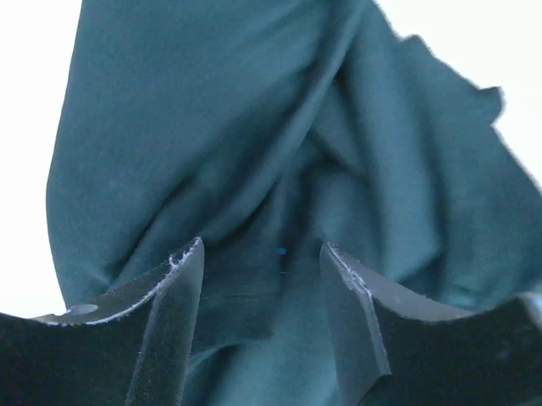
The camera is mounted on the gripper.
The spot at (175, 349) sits 9.9 centimetres from the camera.
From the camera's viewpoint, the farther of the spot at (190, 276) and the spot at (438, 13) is the spot at (438, 13).
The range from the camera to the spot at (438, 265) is 19.5 centimetres.
